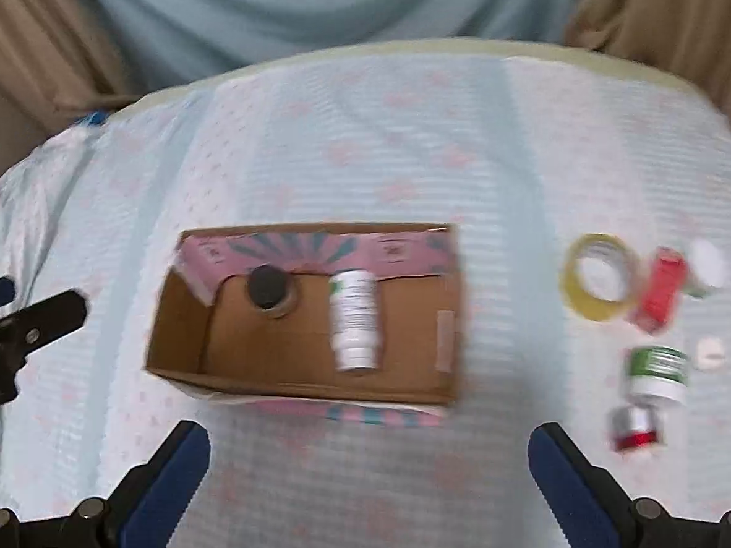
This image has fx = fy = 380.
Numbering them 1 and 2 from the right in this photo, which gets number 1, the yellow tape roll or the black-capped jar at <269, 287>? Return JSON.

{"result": "the yellow tape roll"}

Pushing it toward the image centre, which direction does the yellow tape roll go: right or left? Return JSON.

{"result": "left"}

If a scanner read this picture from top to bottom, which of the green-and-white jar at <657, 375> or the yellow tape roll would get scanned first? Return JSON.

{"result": "the yellow tape roll"}

